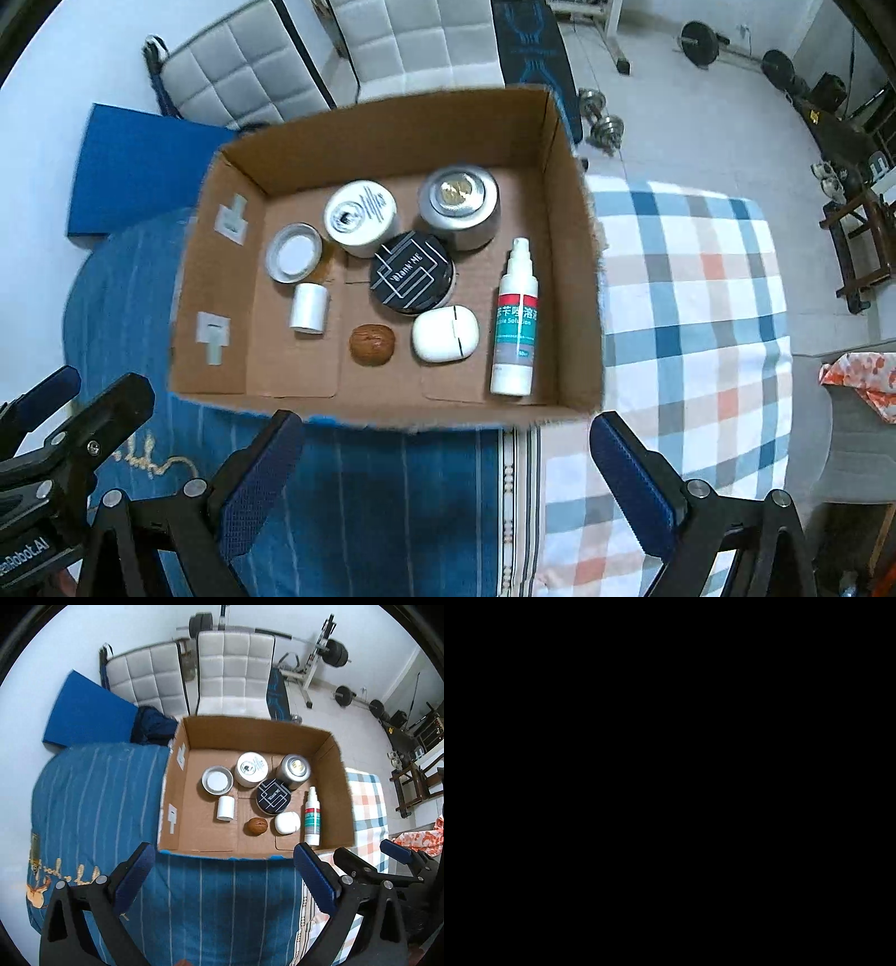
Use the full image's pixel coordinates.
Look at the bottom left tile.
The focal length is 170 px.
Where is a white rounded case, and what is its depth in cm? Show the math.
Location: (287, 823)
Edges: (286, 811), (289, 834)
Size in the image = √((289 - 286)² + (834 - 811)²) = 23 px
Real size ≈ 4.6 cm
Distance from the camera = focal length × real size / size in the image = 170 × 4.6 / 23 = 34.0 cm
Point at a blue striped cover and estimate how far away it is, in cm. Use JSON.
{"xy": [91, 805], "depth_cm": 32.8}
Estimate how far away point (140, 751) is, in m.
0.39
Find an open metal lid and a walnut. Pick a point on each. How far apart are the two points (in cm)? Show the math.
Open metal lid: at (217, 781), depth ≈ 34.2 cm
Walnut: at (257, 826), depth ≈ 31.4 cm
Difference in the image plane ≈ 11.7 cm
Depth difference = 34.2 - 31.4 = 2.8 cm
Straight-line distance = √(difference in the image plane² + depth difference²) = √(11.7² + 2.8²) = 12.0 cm
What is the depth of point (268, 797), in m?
0.33
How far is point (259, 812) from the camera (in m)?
0.35
